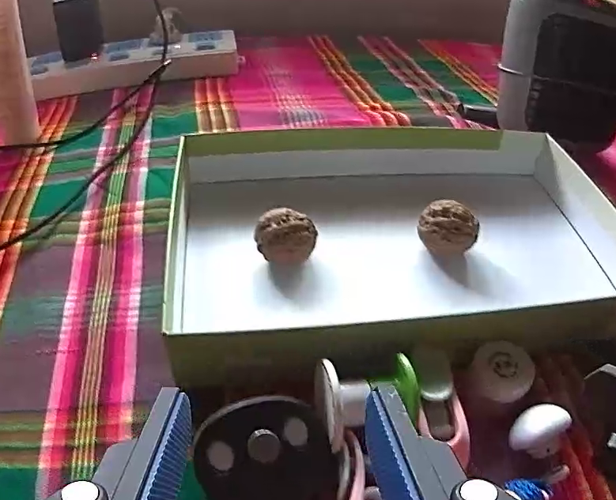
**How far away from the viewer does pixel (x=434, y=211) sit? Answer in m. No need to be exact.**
Roughly 0.24 meters.

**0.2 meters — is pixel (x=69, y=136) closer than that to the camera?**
No.

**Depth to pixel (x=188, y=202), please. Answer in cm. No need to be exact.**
Roughly 27 centimeters.

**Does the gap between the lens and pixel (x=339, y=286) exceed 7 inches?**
Yes.

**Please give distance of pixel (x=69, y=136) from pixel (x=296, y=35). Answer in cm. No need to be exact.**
Roughly 31 centimeters.

